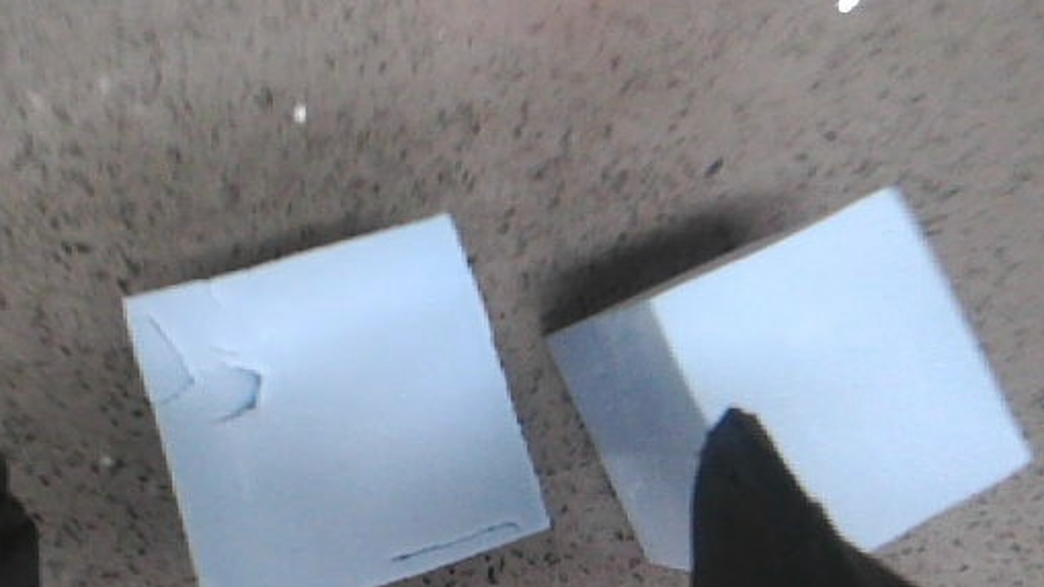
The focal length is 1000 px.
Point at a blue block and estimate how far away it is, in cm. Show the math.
Location: (329, 390)
Endpoints: (171, 469), (504, 379)
Size in pixels = √((504 − 171)² + (469 − 379)²) = 345 px
Real size ≈ 6.0 cm
Distance from the camera = focal length × real size ÷ size in pixels = 1000 × 6.0 ÷ 345 = 17.4 cm
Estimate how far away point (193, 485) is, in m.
0.167
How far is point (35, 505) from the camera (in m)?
0.218
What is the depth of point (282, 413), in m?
0.172
